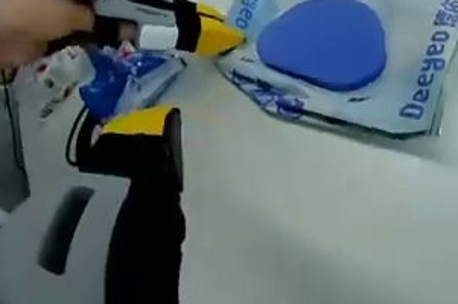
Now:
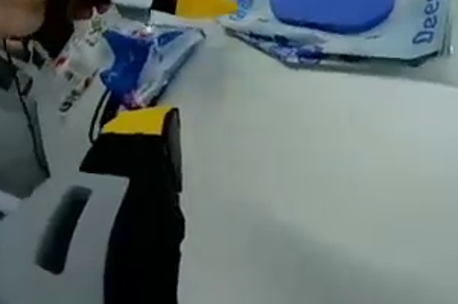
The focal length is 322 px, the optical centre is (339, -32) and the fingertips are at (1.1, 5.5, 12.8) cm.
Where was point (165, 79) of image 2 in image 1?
[142, 107]
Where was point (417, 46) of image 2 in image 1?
[404, 119]
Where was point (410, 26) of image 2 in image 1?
[399, 95]
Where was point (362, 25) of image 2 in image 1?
[349, 84]
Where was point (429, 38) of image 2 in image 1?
[418, 114]
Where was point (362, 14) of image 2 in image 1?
[350, 72]
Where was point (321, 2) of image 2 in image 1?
[309, 51]
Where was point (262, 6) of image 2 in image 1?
[248, 45]
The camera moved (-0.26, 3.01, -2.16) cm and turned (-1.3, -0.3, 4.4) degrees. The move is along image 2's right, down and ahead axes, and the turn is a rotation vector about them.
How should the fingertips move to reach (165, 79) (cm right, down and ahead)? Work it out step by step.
Match in image 1: (142, 107)
Lens distortion: too large to triangulate
Depth ≈ 25.9 cm
Right of the camera ≈ -16.5 cm
Down from the camera ≈ 10.5 cm
From the fingertips = (right, down, depth) − fingertips = (-16.5, 10.5, 25.9) − (1.1, 5.5, 12.8) = (-17.6, 5.0, 13.1) cm
Would closing now pinch that exact spot? no
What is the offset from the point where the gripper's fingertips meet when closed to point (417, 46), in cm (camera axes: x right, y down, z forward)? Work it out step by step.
Match in image 1: (404, 119)
Lens distortion: too large to triangulate
Depth ≈ 18.1 cm
Right of the camera ≈ 4.6 cm
Down from the camera ≈ 4.6 cm
From the fingertips = (right, down, depth) − fingertips = (4.6, 4.6, 18.1) − (1.1, 5.5, 12.8) = (3.5, -0.9, 5.3) cm
Would closing now pinch that exact spot? no
